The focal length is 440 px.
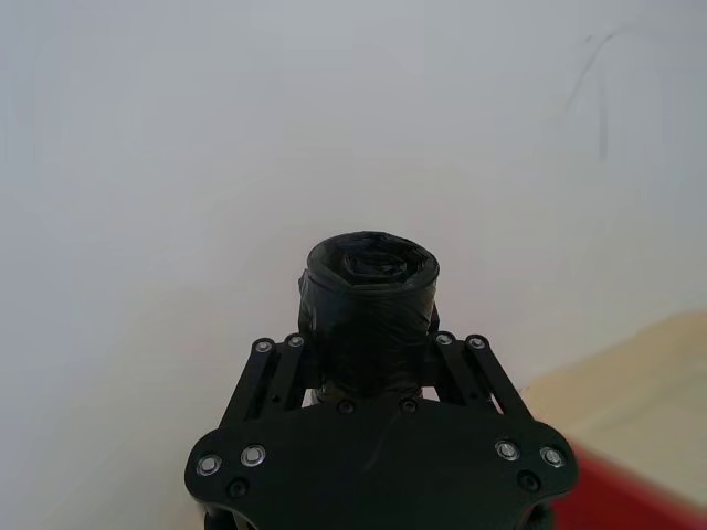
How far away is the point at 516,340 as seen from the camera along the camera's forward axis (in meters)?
0.506

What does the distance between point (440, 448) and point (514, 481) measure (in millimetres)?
17

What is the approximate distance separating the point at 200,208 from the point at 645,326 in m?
0.592

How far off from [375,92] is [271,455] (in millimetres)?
340

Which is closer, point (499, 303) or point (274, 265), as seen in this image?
point (274, 265)

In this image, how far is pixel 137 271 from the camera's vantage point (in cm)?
33.7

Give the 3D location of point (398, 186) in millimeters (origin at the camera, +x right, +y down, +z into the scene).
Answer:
(40, -67, 405)

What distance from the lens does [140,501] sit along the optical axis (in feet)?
1.104

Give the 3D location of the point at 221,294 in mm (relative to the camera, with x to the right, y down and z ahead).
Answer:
(-112, 30, 365)

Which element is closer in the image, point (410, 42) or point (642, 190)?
point (410, 42)

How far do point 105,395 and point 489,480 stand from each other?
327 mm

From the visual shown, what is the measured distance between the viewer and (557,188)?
1.575 ft

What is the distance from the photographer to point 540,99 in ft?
1.492

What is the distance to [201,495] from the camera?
9.5 cm

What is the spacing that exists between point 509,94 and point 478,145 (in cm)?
6.4

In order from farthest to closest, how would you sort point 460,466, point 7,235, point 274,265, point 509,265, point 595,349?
1. point 595,349
2. point 509,265
3. point 274,265
4. point 7,235
5. point 460,466

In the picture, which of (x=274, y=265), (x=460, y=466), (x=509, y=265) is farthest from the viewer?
(x=509, y=265)

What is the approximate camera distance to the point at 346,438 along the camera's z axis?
0.107 meters

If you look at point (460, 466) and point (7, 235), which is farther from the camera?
point (7, 235)

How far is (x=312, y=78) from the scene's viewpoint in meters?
0.357

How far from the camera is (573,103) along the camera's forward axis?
0.474 metres

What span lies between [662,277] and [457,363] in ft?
1.859

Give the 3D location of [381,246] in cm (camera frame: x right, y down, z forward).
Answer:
(1.0, -0.4, 16.3)
